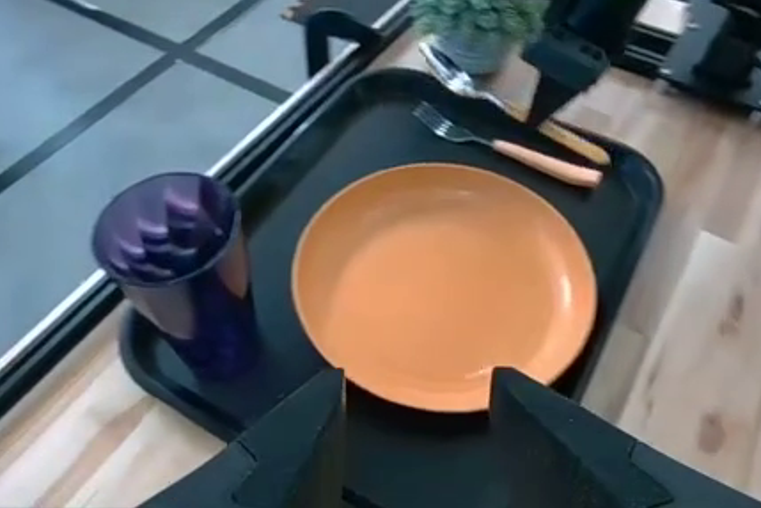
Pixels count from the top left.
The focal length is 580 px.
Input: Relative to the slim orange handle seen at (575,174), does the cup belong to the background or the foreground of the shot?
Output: The foreground.
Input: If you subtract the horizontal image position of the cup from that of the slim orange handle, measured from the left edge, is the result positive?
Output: Yes.
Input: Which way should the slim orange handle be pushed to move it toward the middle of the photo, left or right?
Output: Left.
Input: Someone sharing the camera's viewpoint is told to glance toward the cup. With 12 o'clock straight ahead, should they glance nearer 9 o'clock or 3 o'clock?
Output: 9 o'clock.
